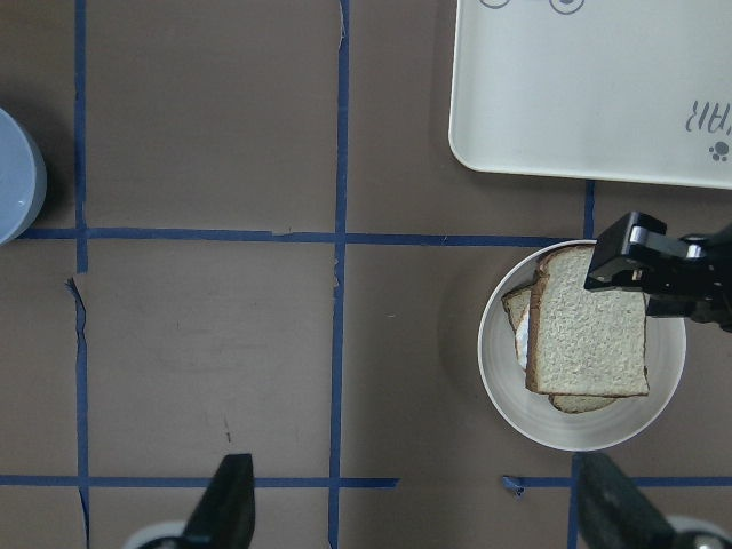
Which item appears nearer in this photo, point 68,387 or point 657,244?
point 657,244

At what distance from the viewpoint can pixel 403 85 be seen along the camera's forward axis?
1.639ft

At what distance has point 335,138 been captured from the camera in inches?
19.67

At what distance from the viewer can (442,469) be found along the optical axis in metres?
0.524

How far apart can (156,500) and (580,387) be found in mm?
415

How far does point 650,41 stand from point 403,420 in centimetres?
43.6

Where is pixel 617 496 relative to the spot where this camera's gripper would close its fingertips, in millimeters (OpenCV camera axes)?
(44, -7, -39)

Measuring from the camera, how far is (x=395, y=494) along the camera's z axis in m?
0.523

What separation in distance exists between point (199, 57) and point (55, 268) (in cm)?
23.7

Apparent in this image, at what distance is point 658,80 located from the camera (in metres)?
0.509

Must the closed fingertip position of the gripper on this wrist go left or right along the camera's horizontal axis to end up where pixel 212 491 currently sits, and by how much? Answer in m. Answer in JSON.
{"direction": "left", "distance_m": 0.049}

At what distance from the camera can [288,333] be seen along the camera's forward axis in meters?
0.508

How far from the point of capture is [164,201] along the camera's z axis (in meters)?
0.496

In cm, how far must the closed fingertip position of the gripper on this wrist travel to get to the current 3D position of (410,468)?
38.6

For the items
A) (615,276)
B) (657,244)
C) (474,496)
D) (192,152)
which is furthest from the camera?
(474,496)

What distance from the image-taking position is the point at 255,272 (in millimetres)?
504

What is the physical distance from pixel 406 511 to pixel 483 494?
0.078 m

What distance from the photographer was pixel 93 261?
496 millimetres

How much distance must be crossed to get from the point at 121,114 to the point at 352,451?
38.5 centimetres

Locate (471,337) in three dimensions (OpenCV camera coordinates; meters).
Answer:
(0.100, 0.060, 0.519)

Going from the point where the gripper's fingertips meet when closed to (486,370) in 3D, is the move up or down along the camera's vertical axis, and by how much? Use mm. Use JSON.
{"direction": "down", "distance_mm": 30}

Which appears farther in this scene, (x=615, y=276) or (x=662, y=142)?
(x=662, y=142)

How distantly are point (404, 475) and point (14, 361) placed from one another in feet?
1.270

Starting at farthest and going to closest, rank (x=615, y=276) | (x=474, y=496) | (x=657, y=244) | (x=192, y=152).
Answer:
(x=474, y=496) > (x=192, y=152) > (x=615, y=276) > (x=657, y=244)

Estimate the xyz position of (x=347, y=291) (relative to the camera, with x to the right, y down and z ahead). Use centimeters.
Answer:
(-2.1, 1.4, 50.9)

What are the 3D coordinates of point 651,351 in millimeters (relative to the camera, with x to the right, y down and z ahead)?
(277, 74, 519)

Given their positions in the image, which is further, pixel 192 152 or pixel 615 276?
pixel 192 152
